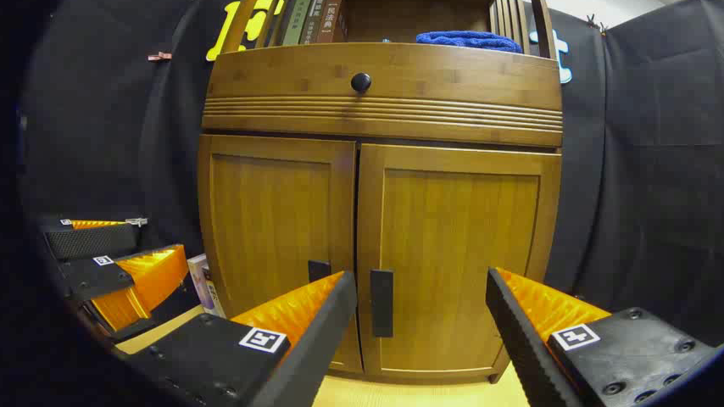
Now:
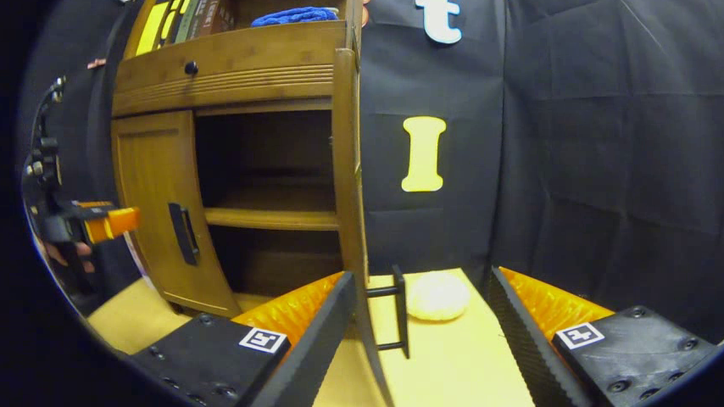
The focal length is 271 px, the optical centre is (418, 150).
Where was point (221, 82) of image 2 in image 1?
[409, 110]
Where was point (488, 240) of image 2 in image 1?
[575, 278]
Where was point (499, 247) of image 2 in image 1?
[585, 285]
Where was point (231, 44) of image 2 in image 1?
[417, 61]
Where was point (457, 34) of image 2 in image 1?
[568, 74]
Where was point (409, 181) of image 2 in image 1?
hidden
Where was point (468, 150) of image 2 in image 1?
[572, 193]
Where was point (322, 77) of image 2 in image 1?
[549, 125]
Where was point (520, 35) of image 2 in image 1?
[623, 77]
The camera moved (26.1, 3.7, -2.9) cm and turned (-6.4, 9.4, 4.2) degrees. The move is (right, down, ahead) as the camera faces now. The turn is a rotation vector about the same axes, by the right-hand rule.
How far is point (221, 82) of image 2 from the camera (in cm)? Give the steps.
In image 1: (409, 110)
Lens distortion: too large to triangulate
Estimated depth ≈ 36.3 cm
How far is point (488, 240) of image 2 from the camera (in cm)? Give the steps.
In image 1: (575, 278)
Lens distortion: too large to triangulate
Estimated depth ≈ 115.1 cm
